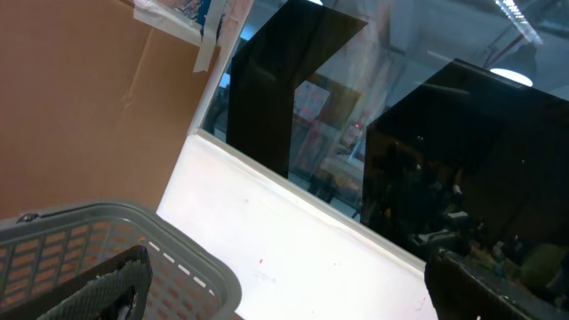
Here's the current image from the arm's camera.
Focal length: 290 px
[request] What margin of depth does the spot at [415, 241] have over the spot at [158, 28]?
[reply] 10.6 cm
[request] Between the spot at [158, 28] and the spot at [415, 241], what's the distance?
[reply] 71.3 cm
[request] Give me the range from the camera to the spot at [288, 106].
[reply] 75.0 cm
[request] Could you tell me how far apart the spot at [374, 266] and the spot at [288, 106] really are?
[reply] 43.8 cm
[request] how far away is the spot at [388, 21] from the camera in this shot
[reply] 66.1 cm
[request] camera to the spot at [549, 112] distance pls
[reply] 57.2 cm
[request] Along the viewing direction, how far away is the spot at [270, 191]?
[reply] 73.0 cm
[request] How far is it from the spot at [549, 112] over to the spot at [270, 191]?
[reply] 61.4 cm
